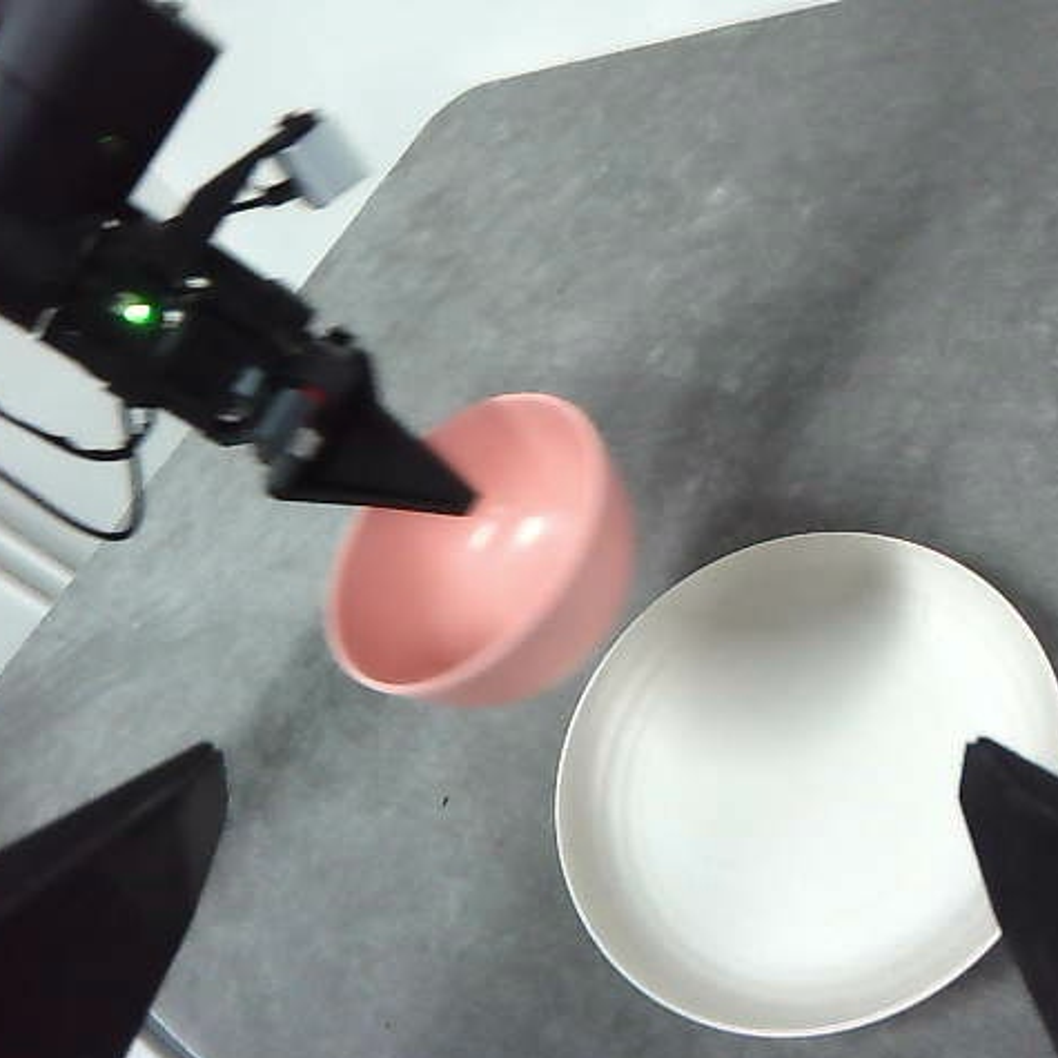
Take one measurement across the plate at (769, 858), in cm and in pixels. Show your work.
Physical size ≈ 19.6 cm
Edge pixels: (703, 1021), (904, 542)
Size in pixels = √((904 - 703)² + (1021 - 542)²) = 519 px
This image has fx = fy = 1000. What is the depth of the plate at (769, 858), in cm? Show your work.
Distance from the camera = focal length × physical size / size in pixels = 1000 × 19.6 / 519 = 37.8 cm
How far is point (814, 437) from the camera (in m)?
0.504
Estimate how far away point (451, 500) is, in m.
0.412
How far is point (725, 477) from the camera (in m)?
0.518
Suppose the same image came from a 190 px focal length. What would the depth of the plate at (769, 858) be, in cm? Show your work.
Distance from the camera = focal length × physical size / size in pixels = 190 × 19.6 / 519 = 7.2 cm
